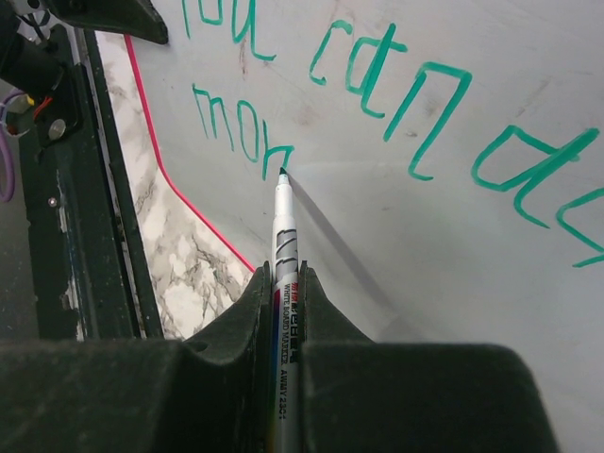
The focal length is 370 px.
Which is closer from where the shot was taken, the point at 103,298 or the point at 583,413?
the point at 583,413

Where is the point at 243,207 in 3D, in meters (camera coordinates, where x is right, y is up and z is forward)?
(-0.041, 0.014, 0.244)

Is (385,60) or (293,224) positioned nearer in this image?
(385,60)

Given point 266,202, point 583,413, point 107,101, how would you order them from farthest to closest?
point 107,101, point 266,202, point 583,413

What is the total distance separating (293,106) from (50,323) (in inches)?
16.32

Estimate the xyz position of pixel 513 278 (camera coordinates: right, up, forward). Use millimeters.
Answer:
(70, -17, 123)

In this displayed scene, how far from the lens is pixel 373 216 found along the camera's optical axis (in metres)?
0.156

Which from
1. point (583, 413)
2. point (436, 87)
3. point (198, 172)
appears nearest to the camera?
point (436, 87)

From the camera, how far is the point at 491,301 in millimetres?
135

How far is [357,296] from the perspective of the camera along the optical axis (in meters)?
0.201

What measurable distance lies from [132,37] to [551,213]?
0.239 m

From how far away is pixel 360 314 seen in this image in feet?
0.680

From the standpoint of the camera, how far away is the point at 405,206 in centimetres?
14.1

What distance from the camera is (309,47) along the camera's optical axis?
0.131 m

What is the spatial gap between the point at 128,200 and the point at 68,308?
136mm

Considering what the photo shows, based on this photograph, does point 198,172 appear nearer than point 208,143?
No

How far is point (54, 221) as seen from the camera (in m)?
0.452

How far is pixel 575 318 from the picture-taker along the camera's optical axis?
0.114m

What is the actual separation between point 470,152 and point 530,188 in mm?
19

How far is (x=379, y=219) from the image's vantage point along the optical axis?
15.4 centimetres

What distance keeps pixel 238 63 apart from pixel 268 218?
3.58 inches

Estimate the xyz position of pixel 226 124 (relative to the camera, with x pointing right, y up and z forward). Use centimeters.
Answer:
(-4.3, 5.7, 20.2)
